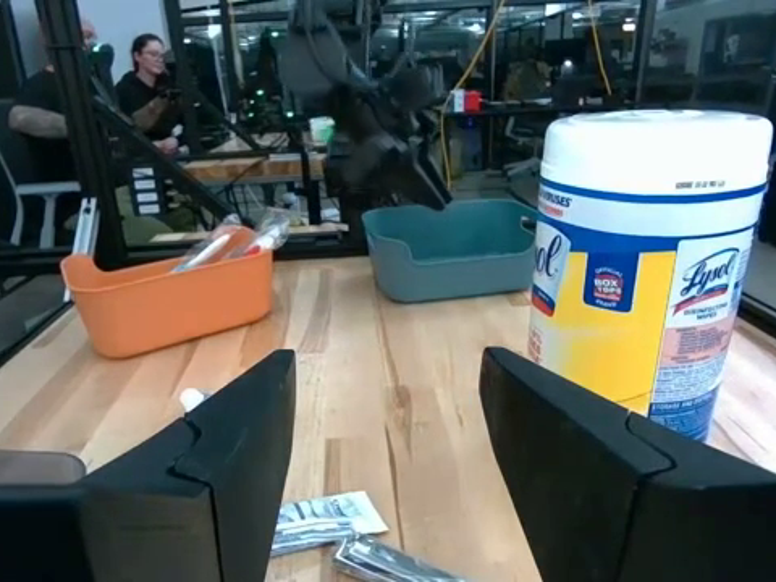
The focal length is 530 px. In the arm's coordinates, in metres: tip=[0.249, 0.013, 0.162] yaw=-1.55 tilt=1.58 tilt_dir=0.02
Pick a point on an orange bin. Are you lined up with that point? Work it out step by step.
Orange bin: at (149, 307)
Going straight down, the gripper lands: below the picture
Error right in the picture: about -0.214 m
Error up in the picture: about 0.370 m
Picture right, in the arm's axes = (cos(yaw), sin(yaw)) = (cos(-1.55), sin(-1.55)) = (0.021, -1.000)
Picture up, in the arm's axes = (-sin(yaw), cos(yaw)) = (1.000, 0.021)
Move = error right * picture right + error up * picture up = -0.214 * (0.021, -1.000) + 0.370 * (1.000, 0.021) = (0.366, 0.222) m
Goal = tip + move = (0.249, 0.013) + (0.366, 0.222) = (0.615, 0.235) m
Distance to move = sqrt(0.366^2 + 0.222^2) = 0.428 m
Lined up (within 0.02 m)? 0.428 >= 0.02, so no
